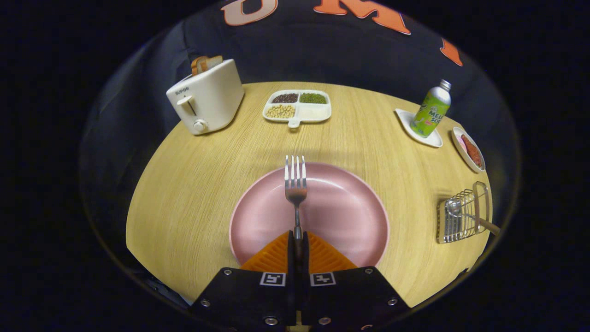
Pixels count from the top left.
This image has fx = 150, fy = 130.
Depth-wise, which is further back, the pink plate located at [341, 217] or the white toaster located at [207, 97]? the white toaster
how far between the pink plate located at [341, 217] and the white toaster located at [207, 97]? around 34.0 cm
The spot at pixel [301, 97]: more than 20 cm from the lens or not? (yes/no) yes
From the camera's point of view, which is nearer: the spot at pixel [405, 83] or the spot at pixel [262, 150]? the spot at pixel [262, 150]
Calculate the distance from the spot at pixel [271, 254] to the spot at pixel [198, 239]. around 17.4 cm
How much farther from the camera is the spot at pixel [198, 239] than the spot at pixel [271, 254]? around 8.6 cm
